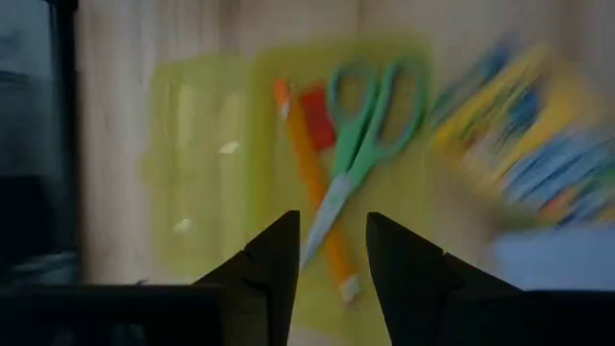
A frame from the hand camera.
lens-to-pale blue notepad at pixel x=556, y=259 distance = 6.8 inches
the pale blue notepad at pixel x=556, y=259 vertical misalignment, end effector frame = 1.9 inches down
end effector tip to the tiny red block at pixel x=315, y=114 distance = 6.3 inches
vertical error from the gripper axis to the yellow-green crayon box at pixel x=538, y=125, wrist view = 0.9 inches up
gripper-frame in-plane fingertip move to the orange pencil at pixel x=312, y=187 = 0.3 inches left; 1.6 inches down
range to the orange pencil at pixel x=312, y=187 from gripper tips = 5.7 inches
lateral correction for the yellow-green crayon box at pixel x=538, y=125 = 4.7 inches right
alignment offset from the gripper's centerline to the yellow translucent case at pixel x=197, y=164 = 5.0 inches left; 1.7 inches down
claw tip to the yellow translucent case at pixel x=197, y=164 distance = 9.7 inches
